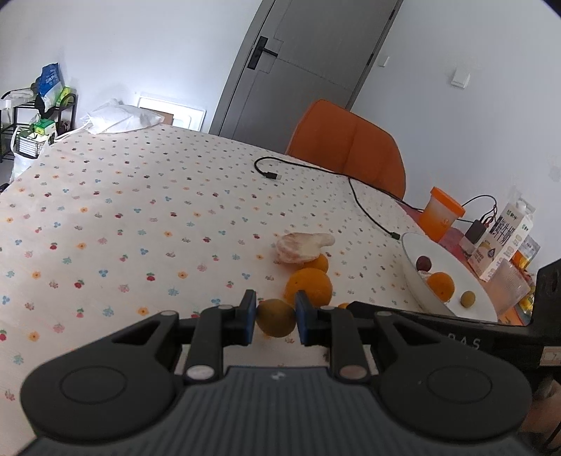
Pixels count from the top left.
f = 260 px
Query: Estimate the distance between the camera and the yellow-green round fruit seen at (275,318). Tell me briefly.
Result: Close to 123 millimeters.
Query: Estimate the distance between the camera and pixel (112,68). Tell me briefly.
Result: It's about 1150 millimeters away.
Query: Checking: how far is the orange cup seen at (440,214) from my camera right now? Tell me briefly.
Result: Its depth is about 512 millimeters.
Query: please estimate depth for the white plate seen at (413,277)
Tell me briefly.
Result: I'd estimate 280 millimeters.
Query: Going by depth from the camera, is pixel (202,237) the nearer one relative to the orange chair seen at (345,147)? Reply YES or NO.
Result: YES
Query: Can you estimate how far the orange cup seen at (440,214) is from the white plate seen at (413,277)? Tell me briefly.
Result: About 328 millimeters, straight-line.
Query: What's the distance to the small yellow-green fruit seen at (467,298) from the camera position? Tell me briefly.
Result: Its depth is about 316 millimeters.
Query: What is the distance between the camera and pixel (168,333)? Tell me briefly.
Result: About 80 millimeters.
